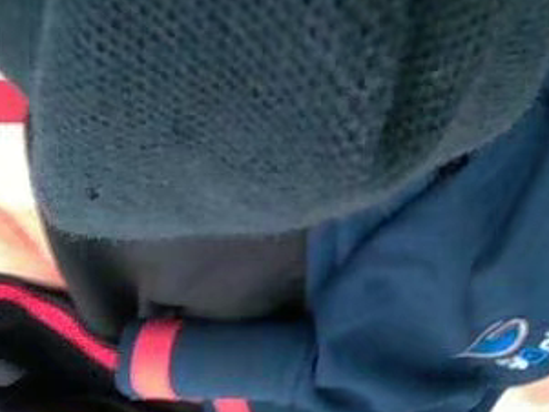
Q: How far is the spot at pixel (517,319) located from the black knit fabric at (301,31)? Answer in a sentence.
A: I'd say 8.9 inches.
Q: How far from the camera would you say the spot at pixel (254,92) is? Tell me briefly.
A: About 3.1 inches.
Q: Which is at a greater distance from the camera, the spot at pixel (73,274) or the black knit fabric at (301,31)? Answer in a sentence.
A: I'd go with the spot at pixel (73,274).
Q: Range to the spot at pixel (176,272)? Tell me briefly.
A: 9.9 inches.
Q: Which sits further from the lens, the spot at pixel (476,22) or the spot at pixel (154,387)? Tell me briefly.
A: Probably the spot at pixel (154,387).
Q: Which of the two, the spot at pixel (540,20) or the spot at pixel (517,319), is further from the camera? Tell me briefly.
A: Probably the spot at pixel (517,319).
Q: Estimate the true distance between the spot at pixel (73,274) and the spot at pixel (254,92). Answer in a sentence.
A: My estimate is 7.7 inches.
